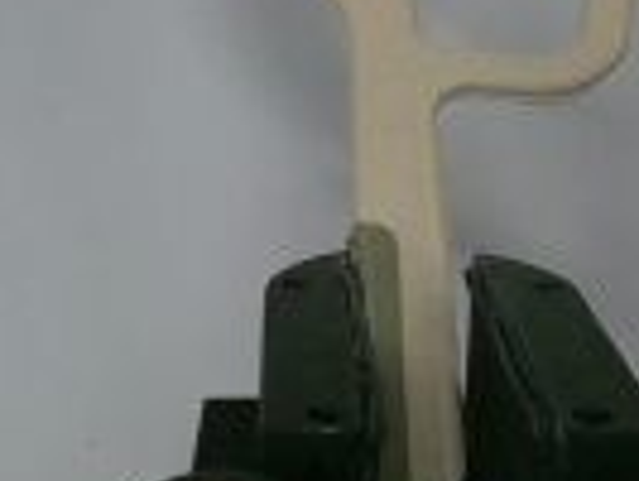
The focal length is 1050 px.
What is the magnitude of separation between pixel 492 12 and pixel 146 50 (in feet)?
0.202

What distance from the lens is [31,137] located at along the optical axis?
0.185m

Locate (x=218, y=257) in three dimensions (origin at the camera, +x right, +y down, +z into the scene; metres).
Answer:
(-0.016, 0.003, 0.167)

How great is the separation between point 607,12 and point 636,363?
0.058 metres

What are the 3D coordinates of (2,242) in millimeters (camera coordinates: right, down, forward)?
(-53, 0, 175)

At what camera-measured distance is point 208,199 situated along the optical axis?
0.172 metres

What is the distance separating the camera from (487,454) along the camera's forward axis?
8.6cm

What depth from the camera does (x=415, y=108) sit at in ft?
0.358

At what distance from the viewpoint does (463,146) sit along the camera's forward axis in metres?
0.169

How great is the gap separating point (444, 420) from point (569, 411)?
1.9 cm

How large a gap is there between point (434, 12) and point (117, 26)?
0.190 ft

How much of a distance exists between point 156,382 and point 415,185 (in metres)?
0.071

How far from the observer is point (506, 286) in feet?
0.307

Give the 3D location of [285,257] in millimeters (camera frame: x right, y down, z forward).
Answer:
(-5, 3, 165)

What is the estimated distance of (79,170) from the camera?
0.179 m

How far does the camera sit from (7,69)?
193mm

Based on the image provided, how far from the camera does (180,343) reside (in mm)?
161
